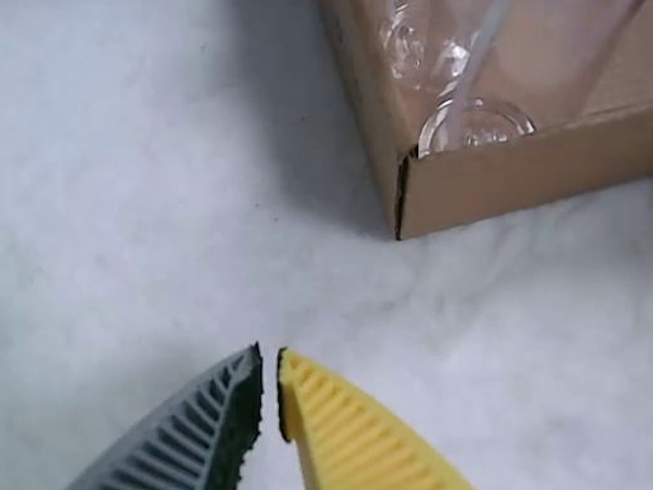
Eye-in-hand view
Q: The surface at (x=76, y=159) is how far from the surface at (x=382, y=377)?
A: 5.2 inches
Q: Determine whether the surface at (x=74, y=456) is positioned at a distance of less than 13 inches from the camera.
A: Yep
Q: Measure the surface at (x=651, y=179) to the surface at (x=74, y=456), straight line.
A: 7.8 inches
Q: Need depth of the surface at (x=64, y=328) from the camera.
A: 7.1 inches
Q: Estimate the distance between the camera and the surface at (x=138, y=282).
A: 7.3 inches
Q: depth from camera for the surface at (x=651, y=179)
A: 7.4 inches
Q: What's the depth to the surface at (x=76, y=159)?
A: 8.1 inches
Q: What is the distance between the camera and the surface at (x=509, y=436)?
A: 6.3 inches
